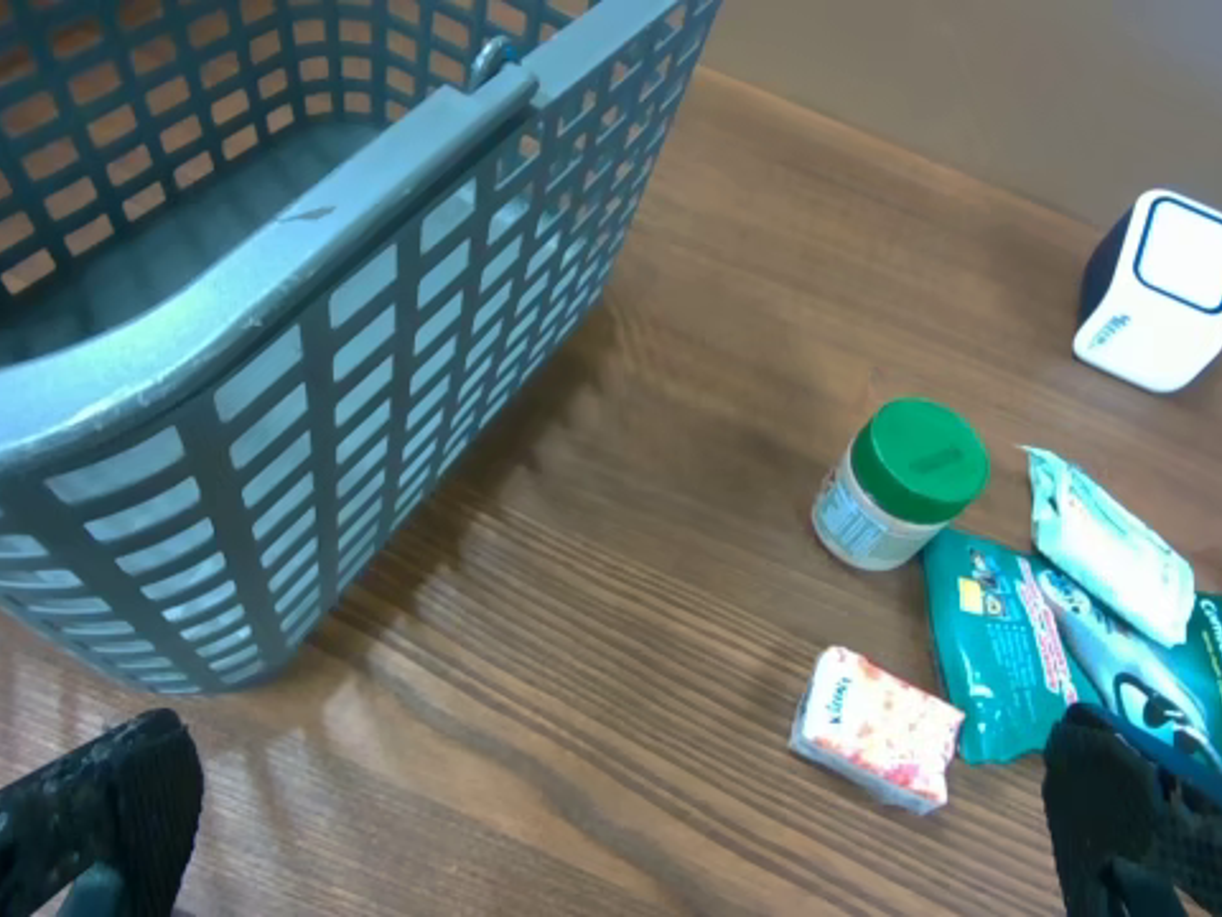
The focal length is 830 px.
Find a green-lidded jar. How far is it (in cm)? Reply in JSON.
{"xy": [910, 475], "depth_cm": 41.1}
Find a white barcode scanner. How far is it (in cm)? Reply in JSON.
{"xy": [1164, 276], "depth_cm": 58.1}
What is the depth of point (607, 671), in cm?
41.1
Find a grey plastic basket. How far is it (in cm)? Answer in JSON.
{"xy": [179, 342], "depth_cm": 14.1}
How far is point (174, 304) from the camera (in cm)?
14.4
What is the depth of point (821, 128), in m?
0.716
